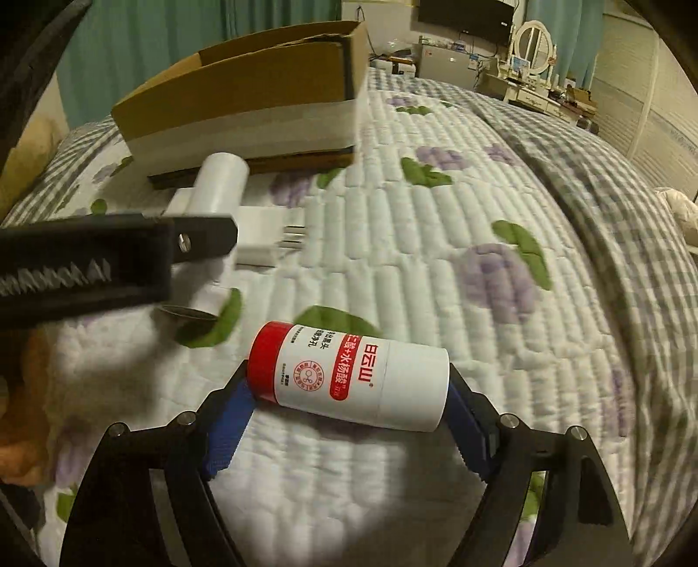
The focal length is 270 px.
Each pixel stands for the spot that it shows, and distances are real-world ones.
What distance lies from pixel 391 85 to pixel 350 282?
0.378 m

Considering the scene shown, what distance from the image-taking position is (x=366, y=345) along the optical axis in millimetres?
95

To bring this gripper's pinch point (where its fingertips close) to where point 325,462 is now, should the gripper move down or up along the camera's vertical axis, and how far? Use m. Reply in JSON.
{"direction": "down", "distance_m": 0.033}

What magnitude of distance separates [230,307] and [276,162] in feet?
0.418

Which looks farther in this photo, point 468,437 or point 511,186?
point 511,186

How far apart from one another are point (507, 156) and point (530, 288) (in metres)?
0.153

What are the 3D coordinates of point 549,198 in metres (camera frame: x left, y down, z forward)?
(-0.158, -0.075, 0.159)

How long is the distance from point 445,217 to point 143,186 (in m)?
0.282

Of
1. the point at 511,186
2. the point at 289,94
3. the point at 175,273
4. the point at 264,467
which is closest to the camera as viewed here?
the point at 264,467

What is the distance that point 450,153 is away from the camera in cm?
19.6

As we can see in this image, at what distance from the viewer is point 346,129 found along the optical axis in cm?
17.1

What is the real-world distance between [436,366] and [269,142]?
0.187 meters

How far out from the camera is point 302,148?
0.599ft

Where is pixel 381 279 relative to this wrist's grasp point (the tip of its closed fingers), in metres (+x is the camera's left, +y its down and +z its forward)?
(-0.016, -0.043, 0.009)

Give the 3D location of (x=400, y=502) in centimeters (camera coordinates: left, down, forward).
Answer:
(-2.0, 8.2, 8.0)

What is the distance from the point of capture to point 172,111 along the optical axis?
0.136m

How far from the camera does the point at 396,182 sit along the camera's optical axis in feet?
0.579

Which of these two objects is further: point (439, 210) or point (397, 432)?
point (439, 210)

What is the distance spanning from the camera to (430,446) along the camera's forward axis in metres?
0.093

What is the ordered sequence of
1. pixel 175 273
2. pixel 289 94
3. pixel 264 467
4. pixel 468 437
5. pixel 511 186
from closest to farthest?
pixel 468 437 < pixel 264 467 < pixel 175 273 < pixel 289 94 < pixel 511 186

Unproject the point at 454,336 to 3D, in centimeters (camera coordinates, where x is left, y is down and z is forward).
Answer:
(-4.9, 2.0, 11.7)

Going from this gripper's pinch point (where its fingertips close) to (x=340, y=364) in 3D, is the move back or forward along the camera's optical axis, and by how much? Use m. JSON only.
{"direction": "back", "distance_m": 0.039}

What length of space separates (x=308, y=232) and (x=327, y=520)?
15.8 cm

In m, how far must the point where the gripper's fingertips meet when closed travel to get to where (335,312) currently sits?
0.028

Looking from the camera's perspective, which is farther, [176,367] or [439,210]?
[439,210]

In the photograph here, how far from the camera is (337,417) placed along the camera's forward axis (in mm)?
93

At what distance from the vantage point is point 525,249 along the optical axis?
0.437ft
